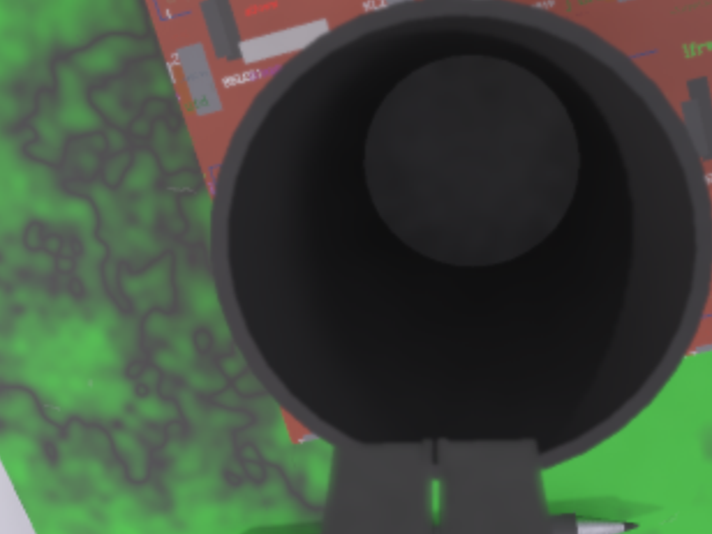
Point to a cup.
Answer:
[463, 232]

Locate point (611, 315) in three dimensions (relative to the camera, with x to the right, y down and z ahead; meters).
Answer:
(0.049, 0.009, 0.185)

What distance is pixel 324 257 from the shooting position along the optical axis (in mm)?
205

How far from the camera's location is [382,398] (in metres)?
0.185

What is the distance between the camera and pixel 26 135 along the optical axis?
0.275 metres

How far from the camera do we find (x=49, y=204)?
28.0cm

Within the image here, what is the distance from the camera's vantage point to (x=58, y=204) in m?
0.280

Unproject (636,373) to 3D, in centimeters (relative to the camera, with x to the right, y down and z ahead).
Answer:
(4.8, 1.8, 16.5)

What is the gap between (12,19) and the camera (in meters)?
0.266

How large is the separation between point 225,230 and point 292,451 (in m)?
0.142

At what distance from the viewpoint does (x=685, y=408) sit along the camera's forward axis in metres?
0.271

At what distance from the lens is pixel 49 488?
0.307 meters
